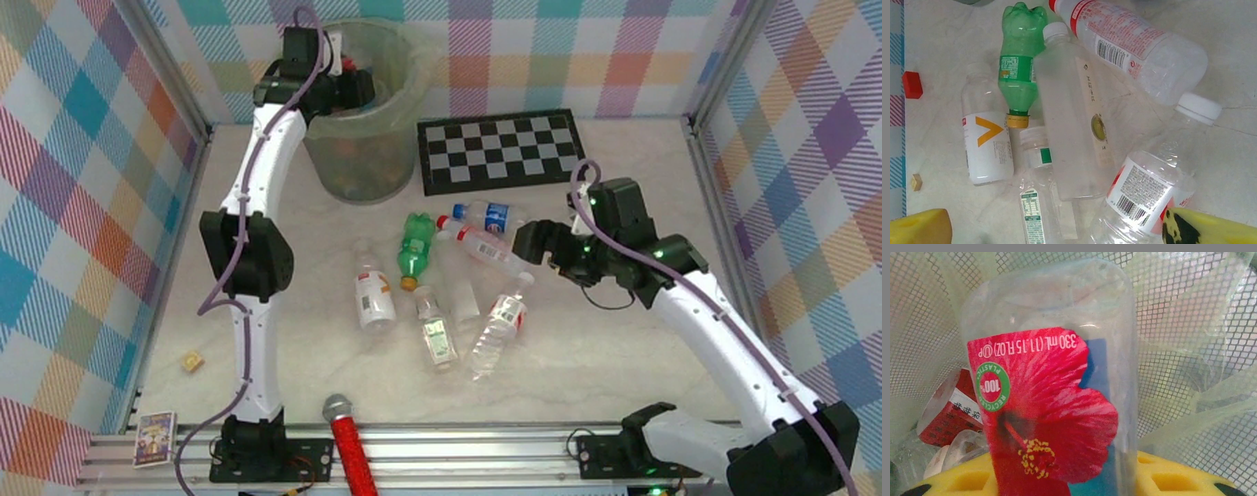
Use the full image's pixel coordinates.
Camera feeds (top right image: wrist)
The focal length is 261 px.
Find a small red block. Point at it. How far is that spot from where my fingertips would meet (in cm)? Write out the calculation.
Where the fingertips would meet: pixel (1055, 221), depth ≈ 9.3 cm
Small red block: pixel (912, 84), depth ≈ 60.9 cm
Forward = object depth - fingertip depth = 60.9 - 9.3 = 51.6 cm
Right of the fingertips ≈ -33.0 cm
Down from the fingertips ≈ -12.9 cm
Distance = √(forward² + right² + down²) = √(51.6² + (-33.0)² + (-12.9)²) = 62.6 cm
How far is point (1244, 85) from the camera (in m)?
0.222
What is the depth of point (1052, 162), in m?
0.288
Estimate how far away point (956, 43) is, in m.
0.522
